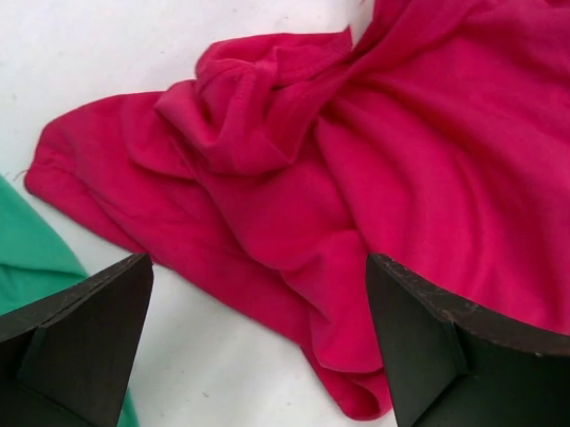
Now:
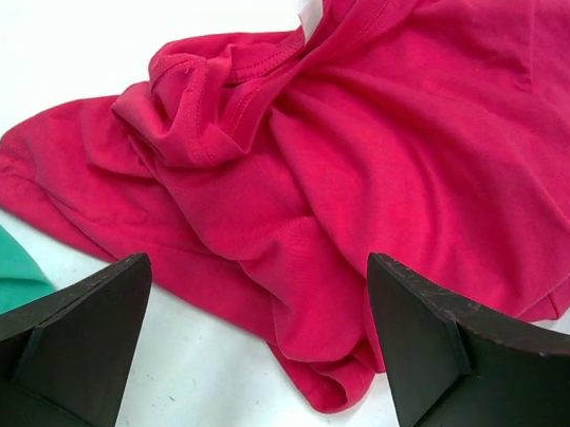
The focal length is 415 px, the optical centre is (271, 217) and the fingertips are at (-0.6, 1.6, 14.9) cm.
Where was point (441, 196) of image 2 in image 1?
[485, 216]
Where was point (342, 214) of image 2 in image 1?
[385, 229]
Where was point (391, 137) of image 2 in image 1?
[437, 153]
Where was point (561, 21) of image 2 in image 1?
out of view
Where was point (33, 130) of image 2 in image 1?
[74, 124]
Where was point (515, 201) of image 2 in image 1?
[561, 227]
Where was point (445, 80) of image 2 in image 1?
[495, 95]
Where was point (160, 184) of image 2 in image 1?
[200, 186]
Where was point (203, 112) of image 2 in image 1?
[249, 119]
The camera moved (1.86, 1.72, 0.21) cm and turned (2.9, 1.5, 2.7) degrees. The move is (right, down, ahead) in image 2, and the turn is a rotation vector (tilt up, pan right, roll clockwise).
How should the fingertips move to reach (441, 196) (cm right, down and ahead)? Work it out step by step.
Same point in image 1: (485, 216)
Lens distortion: small
Corrected for the turn = (485, 216) rotated by (-2.9, -1.5, -2.7) degrees = (472, 227)
Shift in x = 472 − 441 = 31 px
Pixels from centre = 472 − 271 = 201 px
Depth = (focal length × move right − pixels from centre × move ahead) ÷ shift = (415 × 1.86 − 201 × 0.21) ÷ 31 = (771.9 − 42.21) ÷ 31 = 729.69 ÷ 31 = 23.5 cm
Right of the camera = (x − centre x) × depth ÷ focal length = (441 − 271) × 23.5 ÷ 415 = 9.6 cm
Down from the camera = (y − centre y) × depth ÷ focal length = (196 − 217) × 23.5 ÷ 415 = -1.2 cm
Offset = (right, down, depth) − fingertips = (9.6, -1.2, 23.5) − (-0.6, 1.6, 14.9) = (10.2, -2.8, 8.6) cm
Between the fingers? no
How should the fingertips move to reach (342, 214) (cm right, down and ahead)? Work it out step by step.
Same point in image 1: (385, 229)
Lens distortion: small
Corrected for the turn = (385, 229) rotated by (-2.9, -1.5, -2.7) degrees = (375, 245)
Shift in x = 375 − 342 = 33 px
Pixels from centre = 375 − 271 = 104 px
Depth = (focal length × move right − pixels from centre × move ahead) ÷ shift = (415 × 1.86 − 104 × 0.21) ÷ 33 = (771.9 − 21.84) ÷ 33 = 750.06 ÷ 33 = 22.7 cm
Right of the camera = (x − centre x) × depth ÷ focal length = (342 − 271) × 22.7 ÷ 415 = 3.9 cm
Down from the camera = (y − centre y) × depth ÷ focal length = (214 − 217) × 22.7 ÷ 415 = -0.2 cm
Offset = (right, down, depth) − fingertips = (3.9, -0.2, 22.7) − (-0.6, 1.6, 14.9) = (4.5, -1.8, 7.8) cm
Between the fingers? no
